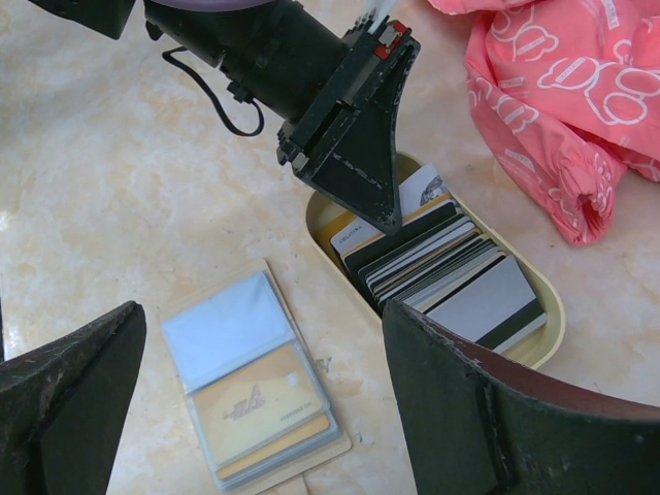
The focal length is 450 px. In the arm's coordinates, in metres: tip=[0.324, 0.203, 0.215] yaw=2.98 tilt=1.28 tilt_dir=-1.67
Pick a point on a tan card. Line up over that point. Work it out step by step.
Tan card: at (261, 401)
Where the gripper would land: (316, 380)
Gap right in the picture ~ -0.039 m
Gap up in the picture ~ -0.014 m
Picture right, in the arm's axes = (cos(yaw), sin(yaw)) = (cos(2.98), sin(2.98)) = (-0.987, 0.161)
Picture up, in the arm's axes = (-sin(yaw), cos(yaw)) = (-0.161, -0.987)
Move = gap right * picture right + gap up * picture up = -0.039 * (-0.987, 0.161) + (-0.014) * (-0.161, -0.987) = (0.041, 0.008) m
Goal = tip + move = (0.324, 0.203) + (0.041, 0.008) = (0.365, 0.211) m
Length of the move = sqrt(0.041**2 + 0.008**2) = 0.042 m
Already lined up (within 0.02 m)? 0.042 >= 0.02, so no
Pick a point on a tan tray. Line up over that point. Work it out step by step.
Tan tray: at (537, 345)
Where the gripper would land: (316, 380)
Gap right in the picture ~ 0.149 m
Gap up in the picture ~ 0.018 m
Picture right, in the arm's axes = (cos(yaw), sin(yaw)) = (cos(2.98), sin(2.98)) = (-0.987, 0.161)
Picture up, in the arm's axes = (-sin(yaw), cos(yaw)) = (-0.161, -0.987)
Move = gap right * picture right + gap up * picture up = 0.149 * (-0.987, 0.161) + 0.018 * (-0.161, -0.987) = (-0.150, 0.006) m
Goal = tip + move = (0.324, 0.203) + (-0.150, 0.006) = (0.174, 0.209) m
Length of the move = sqrt((-0.150)**2 + 0.006**2) = 0.150 m
Already lined up (within 0.02 m)? 0.150 >= 0.02, so no
